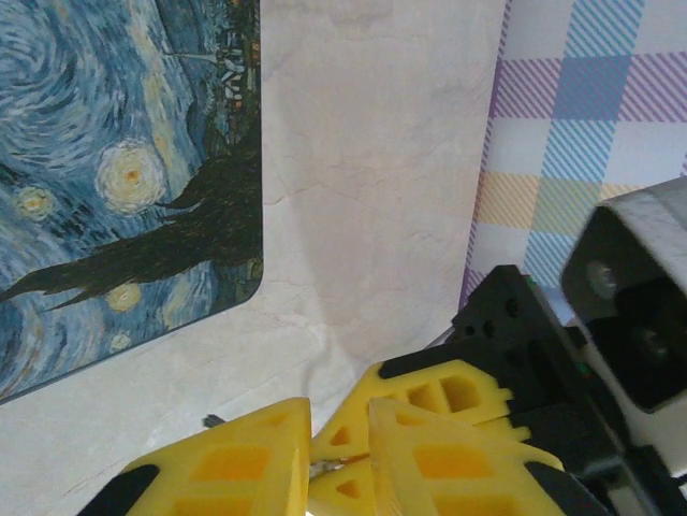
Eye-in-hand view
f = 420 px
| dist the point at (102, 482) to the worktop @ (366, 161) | 31 centimetres |
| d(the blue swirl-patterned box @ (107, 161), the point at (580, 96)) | 69 centimetres |
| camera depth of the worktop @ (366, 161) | 39 centimetres |
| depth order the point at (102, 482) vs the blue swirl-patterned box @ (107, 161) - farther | the point at (102, 482) |
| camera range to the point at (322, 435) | 12 centimetres |
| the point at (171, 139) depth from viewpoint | 14 centimetres |
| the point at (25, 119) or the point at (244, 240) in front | the point at (25, 119) |
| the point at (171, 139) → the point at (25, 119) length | 4 centimetres |
